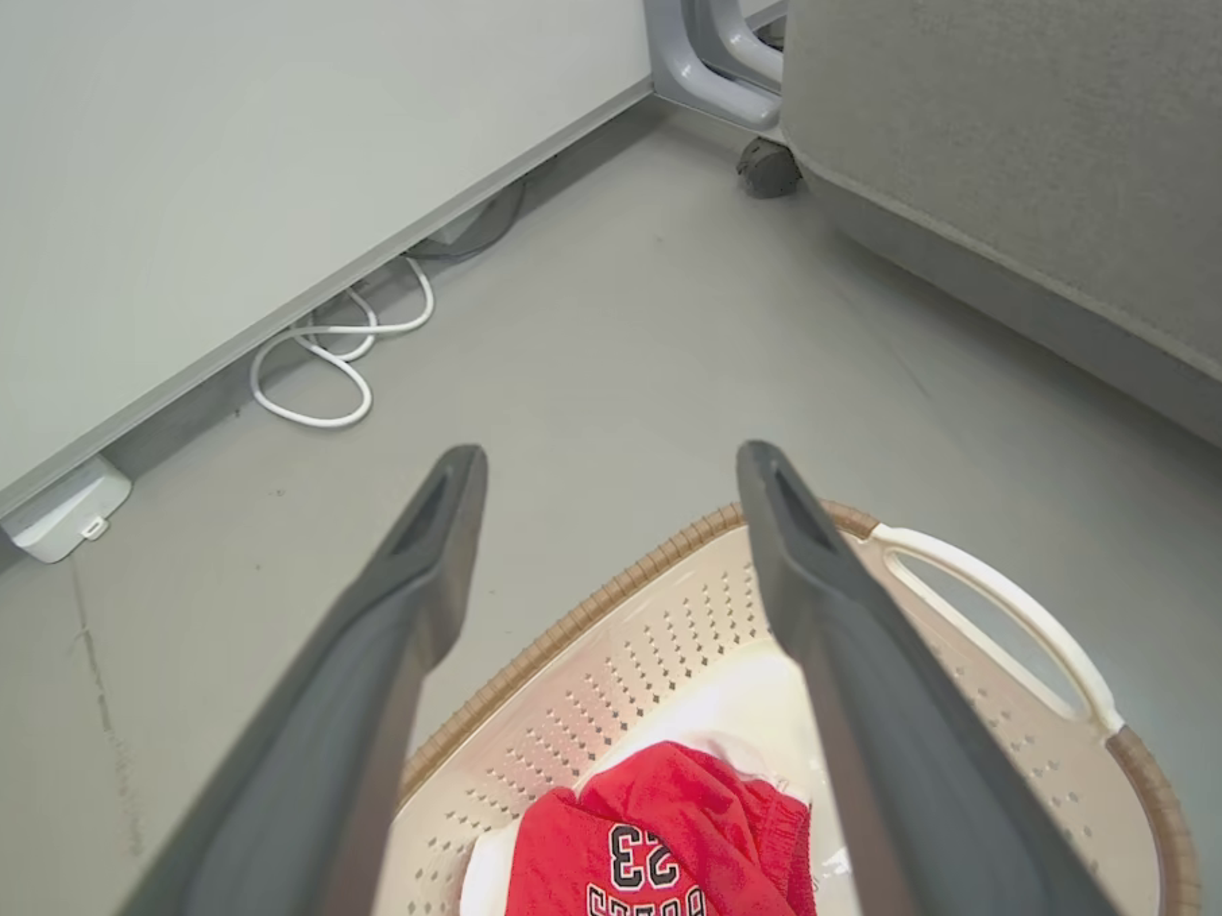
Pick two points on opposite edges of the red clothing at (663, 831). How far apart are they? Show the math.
Physical size: about 14.7 cm
Endpoints: (518, 831), (807, 831)
Size in the image = 807 - 518 = 289 px
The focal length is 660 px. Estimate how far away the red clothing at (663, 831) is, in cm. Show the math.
Depth = focal length * physical size / size in the image = 660 * 14.7 / 289 = 33.6 cm
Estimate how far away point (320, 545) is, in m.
0.523
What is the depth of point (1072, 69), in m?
0.325
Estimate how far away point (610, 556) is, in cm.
48.1
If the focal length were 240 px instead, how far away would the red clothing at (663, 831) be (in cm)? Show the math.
Depth = focal length * physical size / size in the image = 240 * 14.7 / 289 = 12.2 cm
